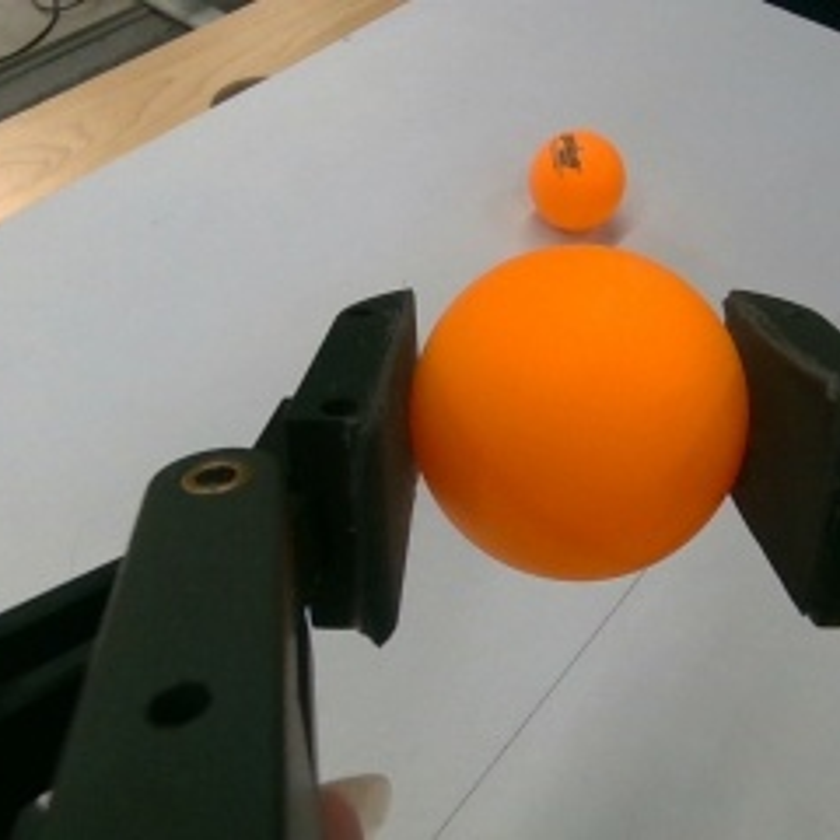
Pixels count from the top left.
* **the orange ball at <575, 183> width, estimated:** 39 millimetres
* **the orange ball at <575, 183> distance from viewpoint:** 303 millimetres
